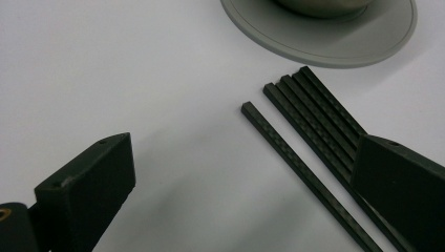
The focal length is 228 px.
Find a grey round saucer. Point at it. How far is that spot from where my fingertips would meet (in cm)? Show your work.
Where the fingertips would meet: pixel (243, 139), depth: about 11.2 cm
Grey round saucer: pixel (326, 49), depth: about 15.5 cm
Ahead = object depth - fingertip depth = 15.5 - 11.2 = 4.3 cm
Right of the fingertips: about 6.1 cm
Down from the fingertips: about -5.9 cm
Distance = sqrt(ahead^2 + right^2 + down^2) = sqrt(4.3^2 + 6.1^2 + (-5.9)^2) = 9.5 cm
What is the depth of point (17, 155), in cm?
11.7
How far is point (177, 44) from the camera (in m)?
0.155
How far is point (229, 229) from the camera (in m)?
0.107
